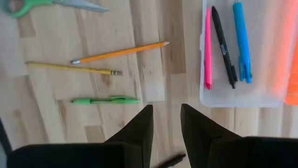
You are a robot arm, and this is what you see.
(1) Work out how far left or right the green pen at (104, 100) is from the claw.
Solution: About 10.5 cm left, I think.
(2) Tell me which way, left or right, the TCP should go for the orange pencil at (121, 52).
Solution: I'm going with left.
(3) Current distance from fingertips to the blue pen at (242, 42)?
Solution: The gap is 21.6 cm.
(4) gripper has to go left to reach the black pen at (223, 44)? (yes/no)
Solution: no
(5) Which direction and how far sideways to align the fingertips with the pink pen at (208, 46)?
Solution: Maybe 8.9 cm right.
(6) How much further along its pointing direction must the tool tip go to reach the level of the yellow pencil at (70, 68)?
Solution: 18.4 cm from the fingertips.
